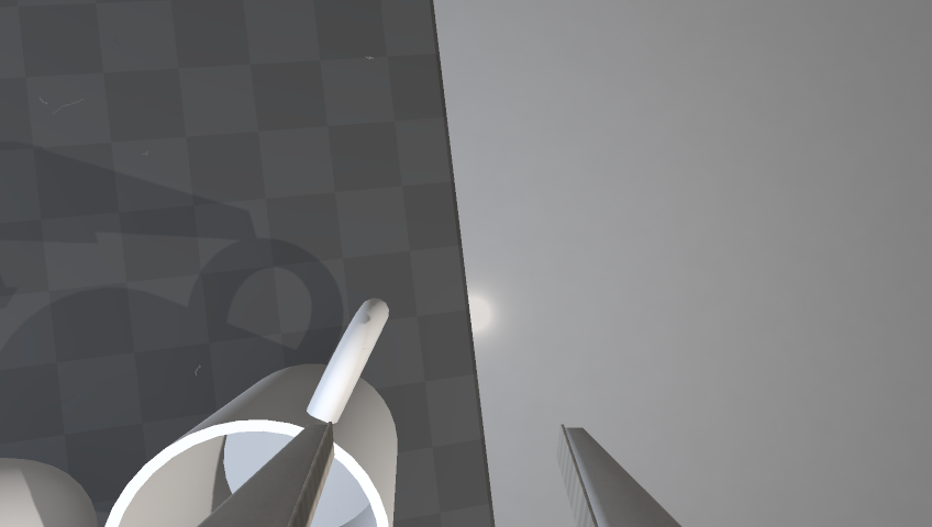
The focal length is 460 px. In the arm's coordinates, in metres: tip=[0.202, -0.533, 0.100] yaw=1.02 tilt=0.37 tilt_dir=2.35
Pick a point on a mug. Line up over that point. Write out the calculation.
Mug: pixel (287, 413)
Going straight down, the gripper lands at: (425, 351)
Offset right in the picture ≈ -0.042 m
Offset up in the picture ≈ -0.007 m
Picture right, in the arm's axes = (cos(yaw), sin(yaw)) = (cos(1.02), sin(1.02)) = (0.523, 0.852)
Picture up, in the arm's axes = (-sin(yaw), cos(yaw)) = (-0.852, 0.523)
Move = offset right * picture right + offset up * picture up = -0.042 * (0.523, 0.852) + (-0.007) * (-0.852, 0.523) = (-0.016, -0.039) m
New position = tip + move = (0.202, -0.533) + (-0.016, -0.039) = (0.186, -0.572) m
Distance to move = sqrt((-0.016)^2 + (-0.039)^2) = 0.042 m
Lined up before the move (within 0.02 m)? 0.042 >= 0.02, so no
